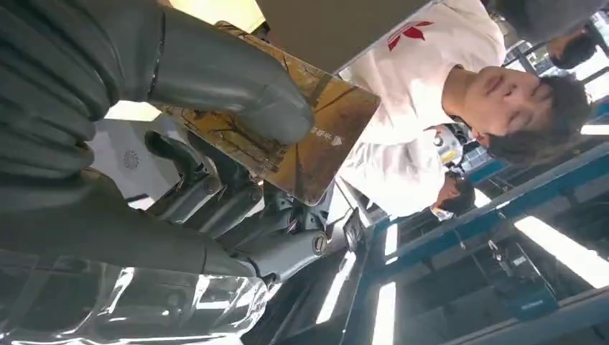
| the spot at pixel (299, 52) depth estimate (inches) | 12 |
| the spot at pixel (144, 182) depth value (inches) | 48 |
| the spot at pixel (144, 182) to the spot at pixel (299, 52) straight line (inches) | 45 |
